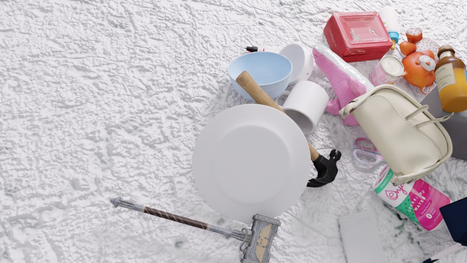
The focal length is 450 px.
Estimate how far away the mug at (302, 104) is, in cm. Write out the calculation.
Edges: (317, 83), (296, 123)
Real size ≈ 10.6 cm
Size in the image = √((317 − 296)² + (123 − 83)²) = 45 px
Distance = focal length × real size / size in the image = 450 × 10.6 / 45 = 106.0 cm
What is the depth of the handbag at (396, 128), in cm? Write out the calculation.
Edges: (374, 87), (435, 168)
Real size ≈ 21.7 cm
Size in the image = √((435 − 374)² + (168 − 87)²) = 101 px
Distance = focal length × real size / size in the image = 450 × 21.7 / 101 = 96.7 cm
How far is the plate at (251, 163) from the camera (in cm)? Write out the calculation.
Edges: (192, 163), (311, 163)
Real size ≈ 24.2 cm
Size in the image = 311 − 192 = 119 px
Distance = focal length × real size / size in the image = 450 × 24.2 / 119 = 91.5 cm
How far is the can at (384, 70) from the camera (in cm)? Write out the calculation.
Edges: (373, 84), (399, 59)
Real size ≈ 9.6 cm
Size in the image = √((399 − 373)² + (84 − 59)²) = 36 px
Distance = focal length × real size / size in the image = 450 × 9.6 / 36 = 120.0 cm
